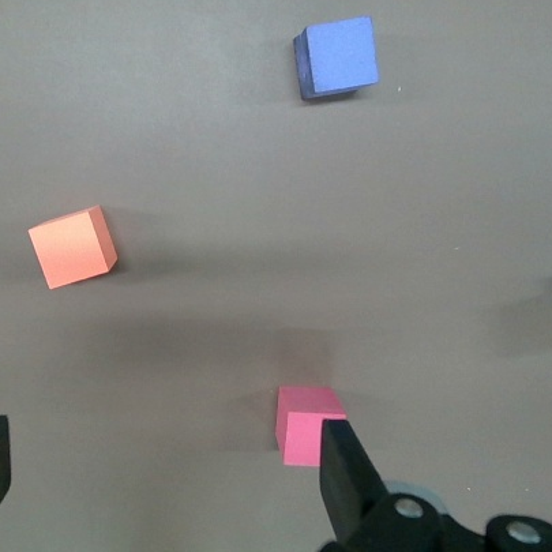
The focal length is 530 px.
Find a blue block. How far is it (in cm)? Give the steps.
Location: (337, 62)
Edge pixels: (298, 64), (374, 50)
Size in the image = sqrt((374 - 298)^2 + (64 - 50)^2) = 77 px
Physical size: about 6.9 cm
Depth = focal length * physical size / size in the image = 530 * 6.9 / 77 = 47.5 cm
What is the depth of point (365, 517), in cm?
10.8
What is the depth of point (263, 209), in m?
0.55
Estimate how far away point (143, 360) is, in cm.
57.6
